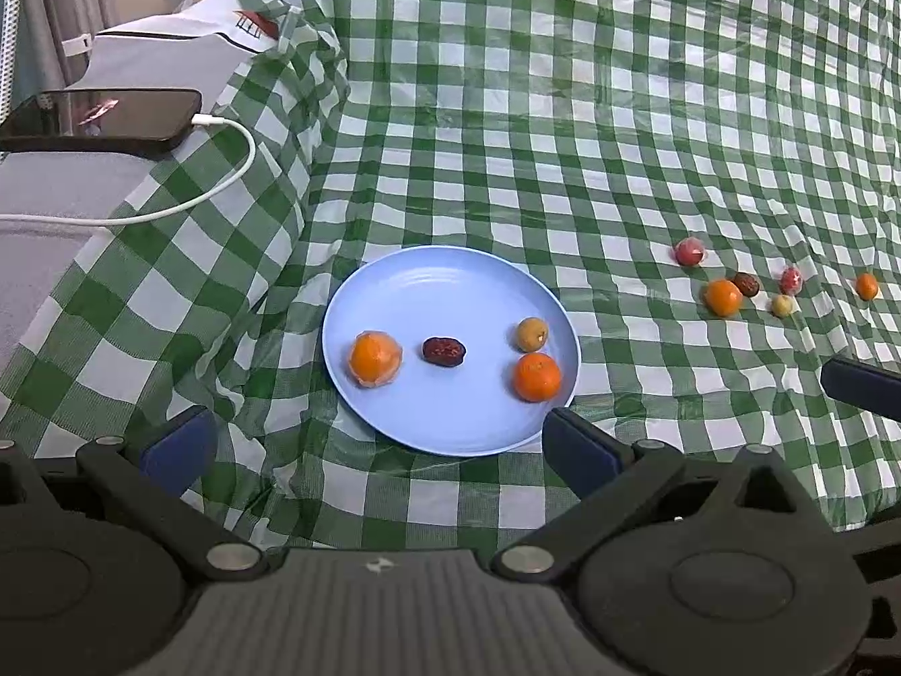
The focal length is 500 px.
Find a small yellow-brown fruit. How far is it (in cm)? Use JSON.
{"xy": [531, 333], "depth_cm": 38.3}
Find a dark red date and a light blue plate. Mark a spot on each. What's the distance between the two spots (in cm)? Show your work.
Dark red date: pixel (444, 350), depth ≈ 37.2 cm
Light blue plate: pixel (439, 285), depth ≈ 43.2 cm
Offset in the image plane ≈ 4.9 cm
Depth offset = 43.2 - 37.2 = 6.0 cm
Straight-line distance = √(offset in the image plane² + depth offset²) = √(4.9² + 6.0²) = 7.7 cm
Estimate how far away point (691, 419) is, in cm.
34.6
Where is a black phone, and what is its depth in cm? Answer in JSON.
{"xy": [99, 120], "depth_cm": 30.7}
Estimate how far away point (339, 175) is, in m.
0.553
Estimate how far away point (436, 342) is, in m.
0.376
